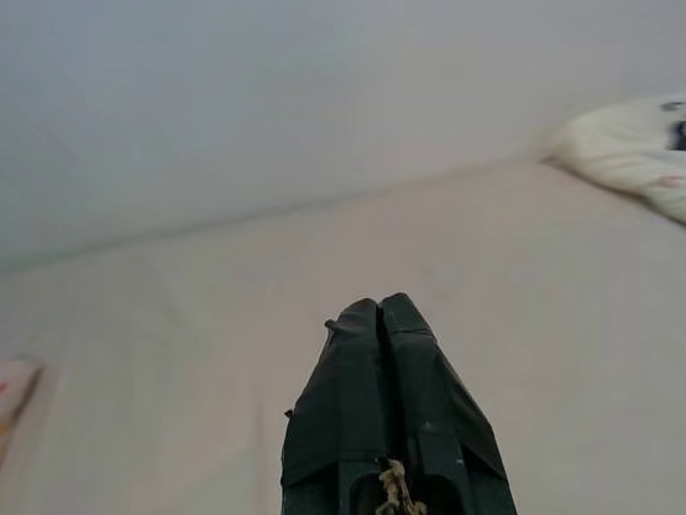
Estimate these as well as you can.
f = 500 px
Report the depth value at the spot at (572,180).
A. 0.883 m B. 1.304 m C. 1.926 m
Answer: A. 0.883 m
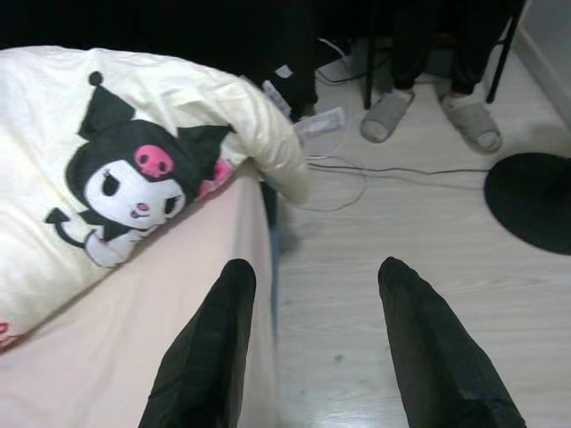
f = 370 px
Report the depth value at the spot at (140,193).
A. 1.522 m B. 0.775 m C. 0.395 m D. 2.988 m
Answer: C. 0.395 m
